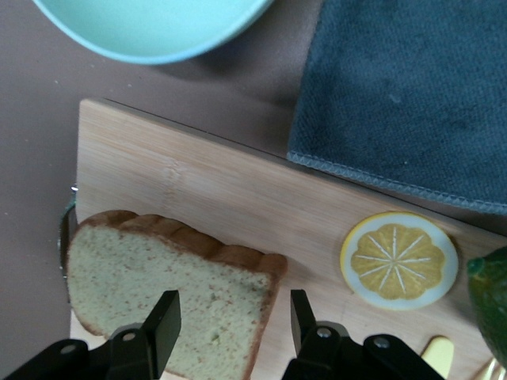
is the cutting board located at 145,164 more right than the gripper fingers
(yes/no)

no

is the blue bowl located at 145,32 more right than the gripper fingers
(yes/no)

no

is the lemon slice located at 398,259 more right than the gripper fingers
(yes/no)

yes

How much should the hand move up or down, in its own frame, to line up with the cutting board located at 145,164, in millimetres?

Move 73 millimetres up.

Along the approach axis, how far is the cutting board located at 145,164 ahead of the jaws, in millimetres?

34 millimetres more.

